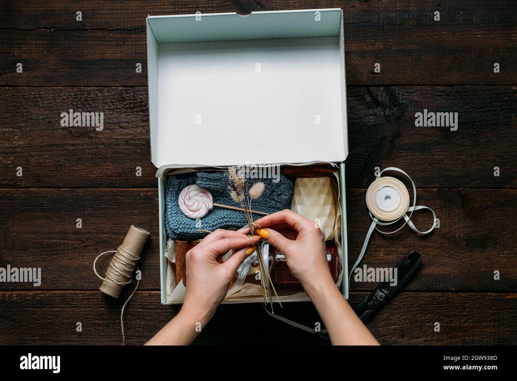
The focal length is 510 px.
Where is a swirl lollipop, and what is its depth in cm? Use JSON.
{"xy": [201, 203], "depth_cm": 83.1}
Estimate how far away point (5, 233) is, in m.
0.935
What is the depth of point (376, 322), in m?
0.913
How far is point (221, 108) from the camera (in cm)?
84.7
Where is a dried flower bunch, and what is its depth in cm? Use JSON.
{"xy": [245, 204], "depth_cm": 82.7}
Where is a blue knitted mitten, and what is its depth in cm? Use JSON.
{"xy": [222, 197], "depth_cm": 84.3}
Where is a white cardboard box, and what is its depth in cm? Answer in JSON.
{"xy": [248, 95], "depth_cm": 84.8}
